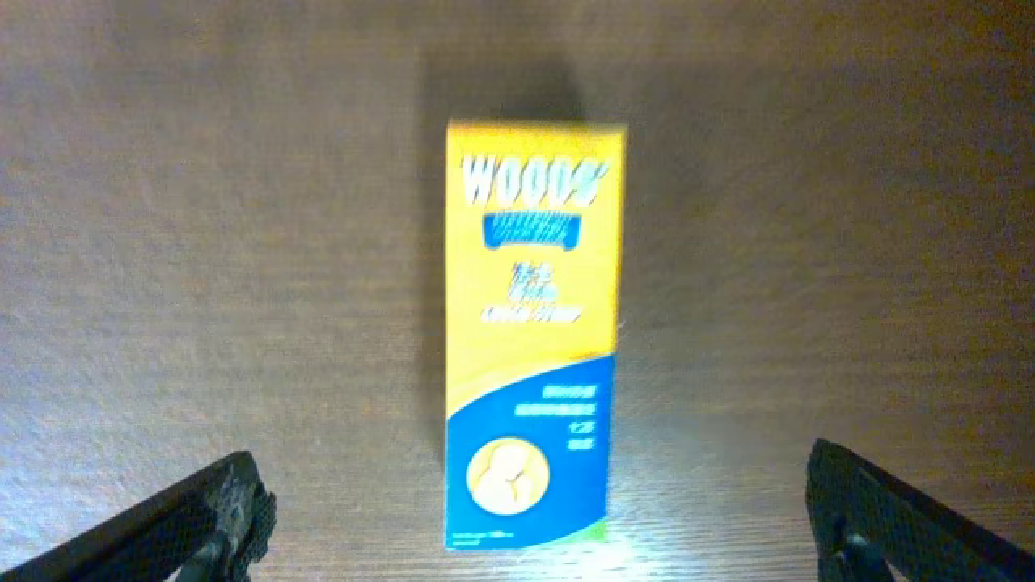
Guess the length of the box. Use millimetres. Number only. 141
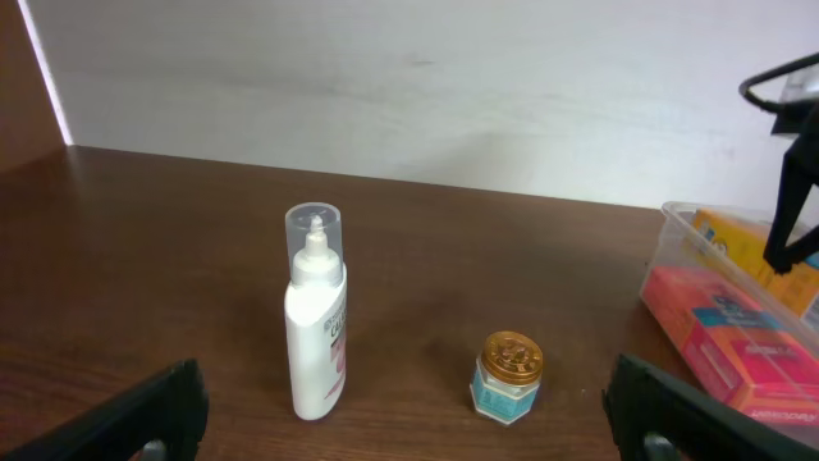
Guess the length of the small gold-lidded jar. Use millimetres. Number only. 58
